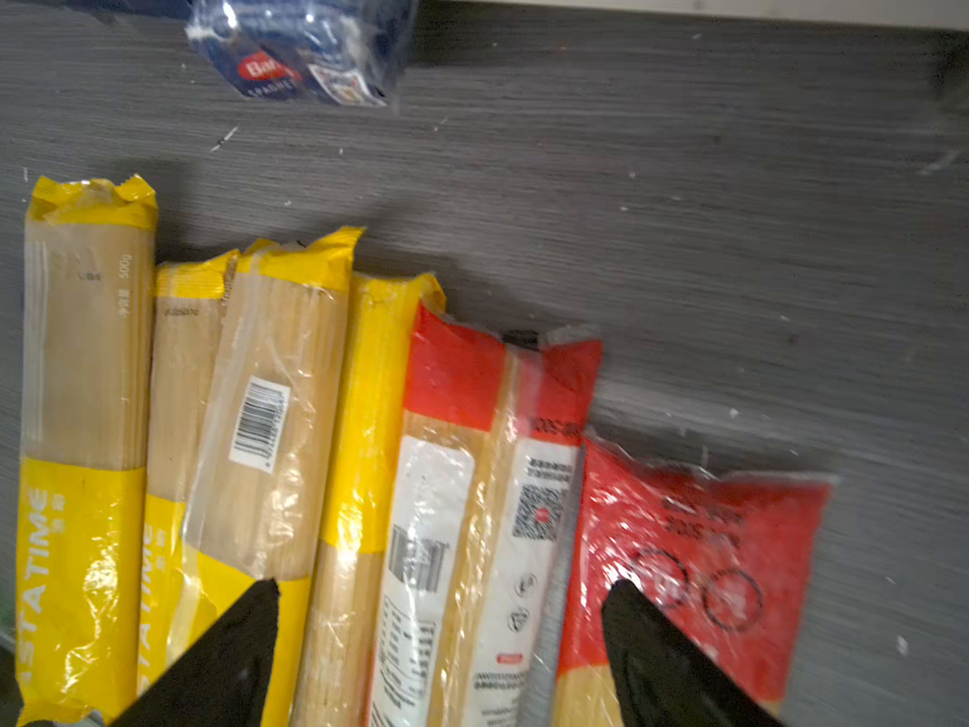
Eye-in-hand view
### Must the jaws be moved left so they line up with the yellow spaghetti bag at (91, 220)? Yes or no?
yes

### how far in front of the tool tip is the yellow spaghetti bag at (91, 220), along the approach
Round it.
0.18m

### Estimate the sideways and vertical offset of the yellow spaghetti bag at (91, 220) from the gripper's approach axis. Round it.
0.19m left and 0.05m up

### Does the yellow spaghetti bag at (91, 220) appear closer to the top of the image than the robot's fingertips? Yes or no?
yes

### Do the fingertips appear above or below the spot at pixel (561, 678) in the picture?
above

